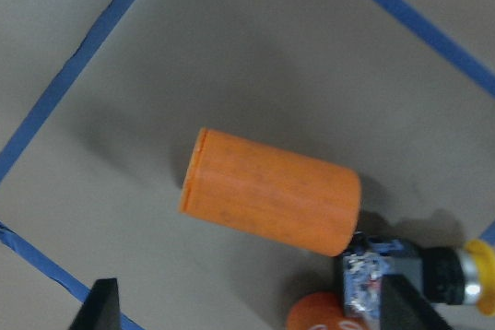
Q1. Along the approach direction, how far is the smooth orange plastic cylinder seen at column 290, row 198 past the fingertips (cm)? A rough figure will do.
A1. 4

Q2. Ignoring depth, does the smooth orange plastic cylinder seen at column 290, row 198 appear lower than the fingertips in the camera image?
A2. no

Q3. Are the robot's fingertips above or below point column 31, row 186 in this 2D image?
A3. below

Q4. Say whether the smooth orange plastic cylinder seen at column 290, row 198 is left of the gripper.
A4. no

